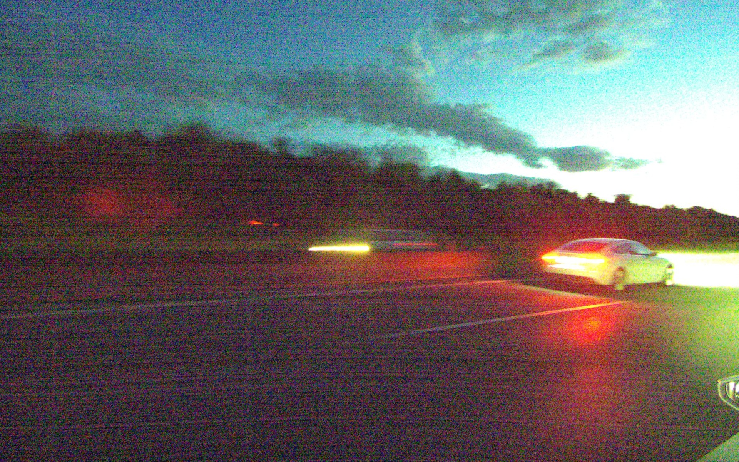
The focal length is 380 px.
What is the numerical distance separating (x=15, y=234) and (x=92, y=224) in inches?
165

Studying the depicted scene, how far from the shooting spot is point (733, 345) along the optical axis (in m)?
5.35

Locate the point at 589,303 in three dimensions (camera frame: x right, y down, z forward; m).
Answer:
(4.77, 1.47, 8.32)

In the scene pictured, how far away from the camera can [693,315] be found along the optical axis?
7.16 meters

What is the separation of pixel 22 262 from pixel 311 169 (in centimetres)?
4038

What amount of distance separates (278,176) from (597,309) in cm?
3475

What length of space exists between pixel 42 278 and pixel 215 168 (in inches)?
1179

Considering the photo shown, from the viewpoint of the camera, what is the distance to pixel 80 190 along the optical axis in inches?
1112

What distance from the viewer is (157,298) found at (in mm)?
7821

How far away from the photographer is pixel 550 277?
851cm

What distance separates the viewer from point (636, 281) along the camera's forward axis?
1244 centimetres

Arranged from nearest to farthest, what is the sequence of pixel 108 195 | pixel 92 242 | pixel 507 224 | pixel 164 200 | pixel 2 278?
pixel 2 278, pixel 92 242, pixel 108 195, pixel 164 200, pixel 507 224

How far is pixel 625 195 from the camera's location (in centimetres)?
7031

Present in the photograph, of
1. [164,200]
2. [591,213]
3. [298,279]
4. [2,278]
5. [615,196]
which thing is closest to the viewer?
[2,278]

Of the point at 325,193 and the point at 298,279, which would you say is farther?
the point at 325,193

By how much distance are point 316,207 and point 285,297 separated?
29157 millimetres

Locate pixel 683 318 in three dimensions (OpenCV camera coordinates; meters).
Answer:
(5.82, 1.52, 7.08)

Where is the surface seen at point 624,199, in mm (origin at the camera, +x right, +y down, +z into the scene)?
(46607, -6030, 69926)

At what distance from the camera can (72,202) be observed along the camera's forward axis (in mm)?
28647

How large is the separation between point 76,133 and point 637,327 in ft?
150

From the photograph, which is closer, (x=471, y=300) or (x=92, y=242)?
(x=471, y=300)

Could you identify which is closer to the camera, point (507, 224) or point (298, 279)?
point (298, 279)

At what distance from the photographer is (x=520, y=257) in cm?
861
